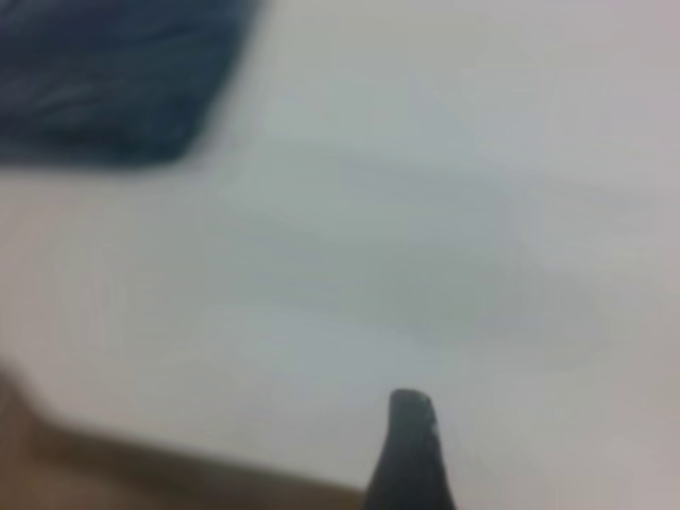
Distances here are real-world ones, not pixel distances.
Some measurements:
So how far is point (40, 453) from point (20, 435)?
18 mm

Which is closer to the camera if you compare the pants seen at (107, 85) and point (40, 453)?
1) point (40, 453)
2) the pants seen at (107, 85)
1

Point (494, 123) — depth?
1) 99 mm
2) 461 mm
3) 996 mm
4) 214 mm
2

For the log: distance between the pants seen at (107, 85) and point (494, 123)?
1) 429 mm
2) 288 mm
2

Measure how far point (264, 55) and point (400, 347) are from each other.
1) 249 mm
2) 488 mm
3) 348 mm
1

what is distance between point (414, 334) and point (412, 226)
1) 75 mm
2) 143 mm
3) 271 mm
1

